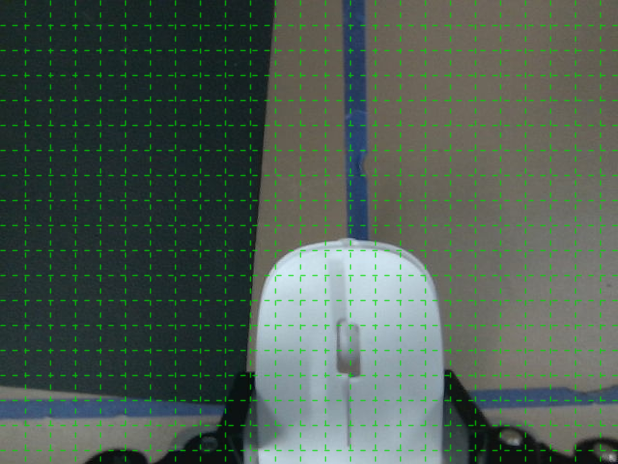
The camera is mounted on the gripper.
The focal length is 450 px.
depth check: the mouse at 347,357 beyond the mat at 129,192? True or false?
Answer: False
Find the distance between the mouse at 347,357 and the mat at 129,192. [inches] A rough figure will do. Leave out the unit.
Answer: 5
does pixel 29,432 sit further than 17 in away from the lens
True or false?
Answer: False
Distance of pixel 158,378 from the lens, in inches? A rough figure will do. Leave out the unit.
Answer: 8
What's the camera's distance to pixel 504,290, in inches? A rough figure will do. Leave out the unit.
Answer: 8
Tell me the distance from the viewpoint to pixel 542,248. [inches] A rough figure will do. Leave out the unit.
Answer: 8
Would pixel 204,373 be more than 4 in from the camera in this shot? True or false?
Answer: True
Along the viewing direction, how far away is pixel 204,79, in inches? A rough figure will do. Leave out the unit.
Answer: 8
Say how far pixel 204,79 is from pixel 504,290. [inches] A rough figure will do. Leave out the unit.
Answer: 7
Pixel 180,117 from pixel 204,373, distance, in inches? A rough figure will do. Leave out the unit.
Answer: 5
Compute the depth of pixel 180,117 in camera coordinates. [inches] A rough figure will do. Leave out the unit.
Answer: 8
